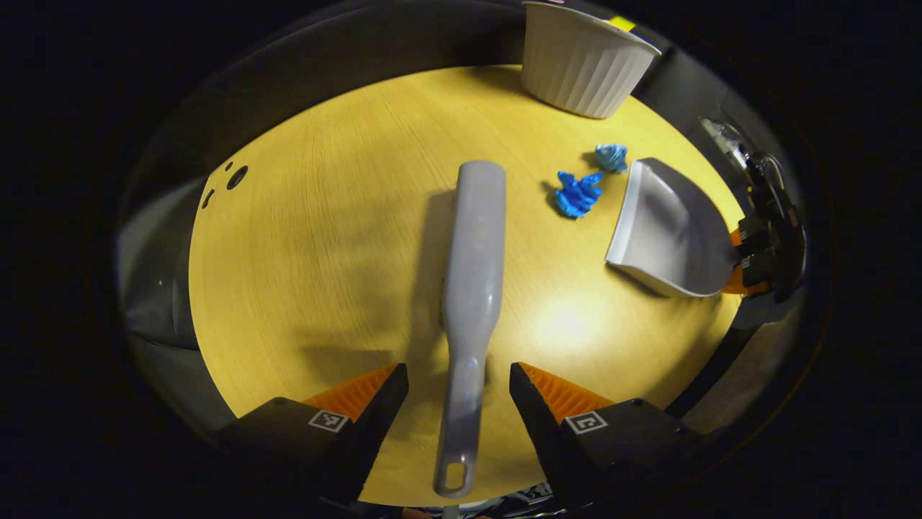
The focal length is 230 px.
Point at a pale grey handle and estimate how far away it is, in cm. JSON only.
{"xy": [472, 296], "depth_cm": 11.8}
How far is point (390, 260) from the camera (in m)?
0.17
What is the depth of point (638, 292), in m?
0.17
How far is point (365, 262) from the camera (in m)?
0.17
